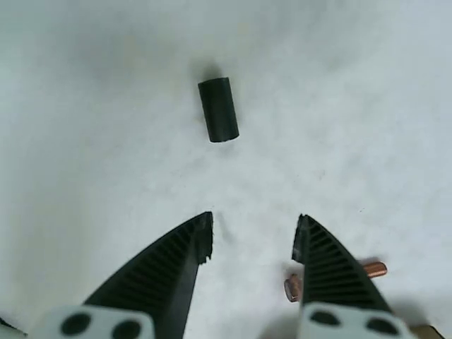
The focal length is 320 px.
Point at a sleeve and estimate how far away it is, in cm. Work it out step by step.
Position in the image: (217, 109)
Edges: (212, 79), (225, 140)
Apparent size = √((225 - 212)² + (140 - 79)²) = 62 px
True size ≈ 3.3 cm
Depth = focal length × true size / apparent size = 320 × 3.3 / 62 = 17.0 cm
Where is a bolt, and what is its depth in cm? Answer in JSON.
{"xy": [373, 268], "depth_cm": 22.4}
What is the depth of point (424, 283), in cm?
24.2
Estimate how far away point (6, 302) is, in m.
0.209
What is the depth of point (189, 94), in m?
0.183
